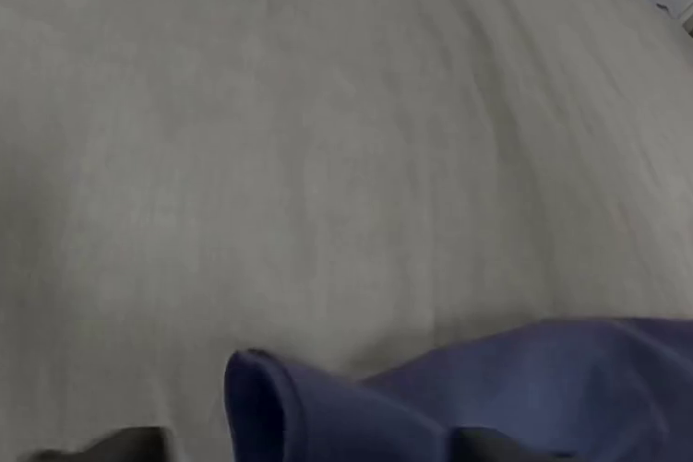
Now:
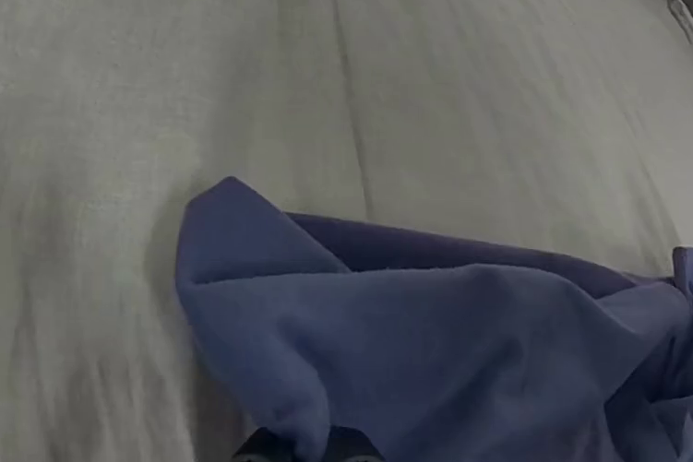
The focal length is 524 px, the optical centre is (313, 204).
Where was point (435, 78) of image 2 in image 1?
[583, 181]
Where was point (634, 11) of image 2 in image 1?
[682, 75]
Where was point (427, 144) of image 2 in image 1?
[590, 239]
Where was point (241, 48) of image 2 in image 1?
[483, 171]
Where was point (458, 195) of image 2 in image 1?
[611, 278]
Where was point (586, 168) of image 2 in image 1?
[673, 243]
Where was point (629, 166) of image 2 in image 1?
out of view
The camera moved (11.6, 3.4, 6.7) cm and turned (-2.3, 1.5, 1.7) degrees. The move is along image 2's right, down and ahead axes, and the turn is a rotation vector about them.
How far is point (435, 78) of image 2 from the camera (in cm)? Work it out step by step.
Same point in image 1: (583, 181)
Lens distortion: too large to triangulate
Depth by eye ≈ 28.1 cm
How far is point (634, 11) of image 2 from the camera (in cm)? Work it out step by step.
Same point in image 1: (682, 75)
Lens distortion: too large to triangulate
Depth by eye ≈ 75.3 cm
